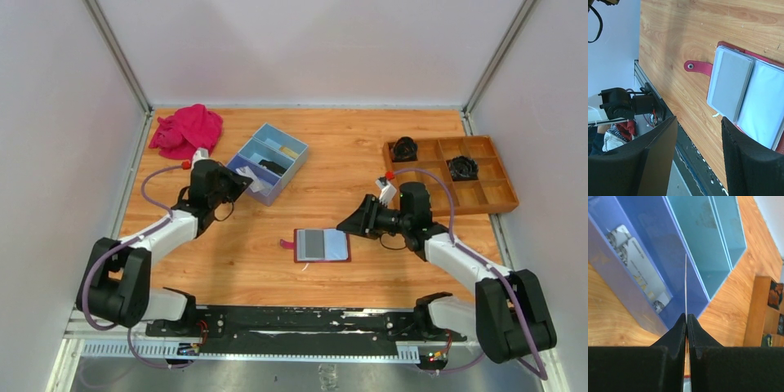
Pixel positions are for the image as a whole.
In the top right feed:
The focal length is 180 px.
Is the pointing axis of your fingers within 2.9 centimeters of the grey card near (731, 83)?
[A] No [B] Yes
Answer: [A]
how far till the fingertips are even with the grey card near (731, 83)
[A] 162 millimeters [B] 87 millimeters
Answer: [B]
